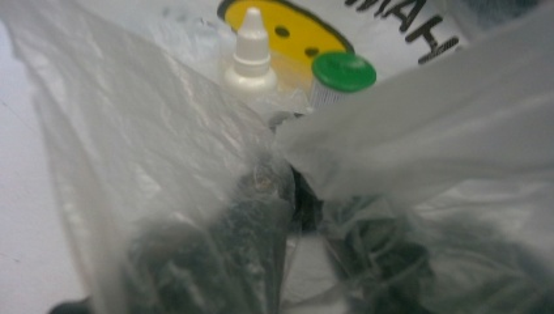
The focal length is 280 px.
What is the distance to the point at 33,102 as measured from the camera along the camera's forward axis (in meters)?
0.190

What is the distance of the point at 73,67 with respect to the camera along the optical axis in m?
0.210

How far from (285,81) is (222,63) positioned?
0.182 ft

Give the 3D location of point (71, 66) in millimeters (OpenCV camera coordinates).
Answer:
(-154, -68, 210)

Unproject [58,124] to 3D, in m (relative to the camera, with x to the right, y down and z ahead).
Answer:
(-0.139, -0.021, 0.178)

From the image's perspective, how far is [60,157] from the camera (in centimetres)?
16.5

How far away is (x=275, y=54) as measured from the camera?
0.820 ft

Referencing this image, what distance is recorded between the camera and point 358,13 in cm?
32.7

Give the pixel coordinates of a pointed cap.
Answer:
[252,62]

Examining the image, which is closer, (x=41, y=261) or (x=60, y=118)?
(x=41, y=261)

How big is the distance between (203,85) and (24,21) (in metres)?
0.166

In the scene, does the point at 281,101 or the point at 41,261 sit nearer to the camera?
the point at 41,261

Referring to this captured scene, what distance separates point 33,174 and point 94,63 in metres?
0.100

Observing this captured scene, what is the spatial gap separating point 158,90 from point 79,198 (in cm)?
9.5

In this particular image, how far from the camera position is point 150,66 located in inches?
8.70

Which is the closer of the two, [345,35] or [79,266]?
[79,266]

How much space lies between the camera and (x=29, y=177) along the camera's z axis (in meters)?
0.157

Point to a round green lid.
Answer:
(342, 72)

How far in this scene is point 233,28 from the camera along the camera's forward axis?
0.900ft
